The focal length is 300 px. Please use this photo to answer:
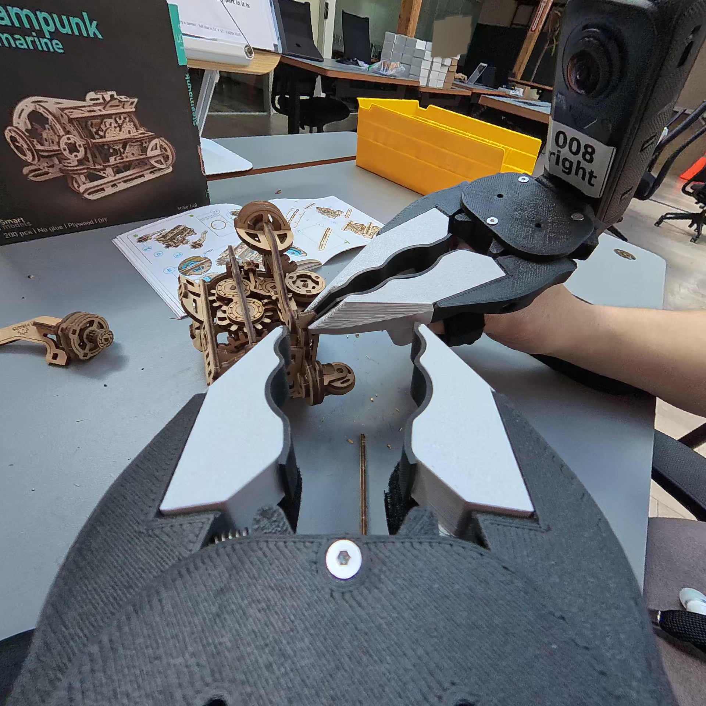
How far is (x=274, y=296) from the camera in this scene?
0.544 ft

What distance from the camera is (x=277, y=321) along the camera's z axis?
0.167 meters

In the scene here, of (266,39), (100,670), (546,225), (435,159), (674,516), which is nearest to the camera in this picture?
(100,670)

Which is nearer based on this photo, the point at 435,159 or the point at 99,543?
the point at 99,543

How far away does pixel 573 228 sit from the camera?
0.151 m

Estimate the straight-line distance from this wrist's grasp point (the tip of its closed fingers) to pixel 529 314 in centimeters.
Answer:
14.2

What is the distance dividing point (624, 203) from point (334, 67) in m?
2.611

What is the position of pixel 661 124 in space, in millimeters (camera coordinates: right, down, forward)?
(129, -96, 124)

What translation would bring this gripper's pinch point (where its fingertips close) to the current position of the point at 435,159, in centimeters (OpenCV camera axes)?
(13.6, -30.5, 33.7)

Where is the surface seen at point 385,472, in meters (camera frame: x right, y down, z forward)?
(0.020, 0.074, 0.183)

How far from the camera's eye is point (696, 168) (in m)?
4.051

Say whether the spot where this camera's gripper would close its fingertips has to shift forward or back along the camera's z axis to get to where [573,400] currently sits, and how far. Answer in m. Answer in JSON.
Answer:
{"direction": "forward", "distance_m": 0.099}

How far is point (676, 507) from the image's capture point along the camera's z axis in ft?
3.265

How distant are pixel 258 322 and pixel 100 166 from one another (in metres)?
0.264

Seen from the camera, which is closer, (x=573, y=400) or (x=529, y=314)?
(x=529, y=314)

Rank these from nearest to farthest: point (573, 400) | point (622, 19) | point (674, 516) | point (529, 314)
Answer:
point (622, 19) < point (529, 314) < point (573, 400) < point (674, 516)

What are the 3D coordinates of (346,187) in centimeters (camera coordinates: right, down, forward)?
(-1.1, -28.1, 50.4)

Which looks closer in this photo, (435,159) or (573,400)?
(573,400)

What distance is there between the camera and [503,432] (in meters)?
0.078

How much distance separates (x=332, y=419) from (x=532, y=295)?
0.137m

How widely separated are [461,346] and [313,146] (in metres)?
0.594

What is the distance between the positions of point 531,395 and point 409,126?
476 millimetres

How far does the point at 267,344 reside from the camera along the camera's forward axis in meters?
0.115

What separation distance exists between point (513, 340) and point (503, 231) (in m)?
0.110

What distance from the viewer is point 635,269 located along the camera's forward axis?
18.60 inches

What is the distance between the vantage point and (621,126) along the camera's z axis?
11.9 centimetres

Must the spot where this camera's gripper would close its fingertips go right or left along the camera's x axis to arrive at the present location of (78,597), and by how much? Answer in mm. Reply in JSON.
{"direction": "left", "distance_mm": 45}
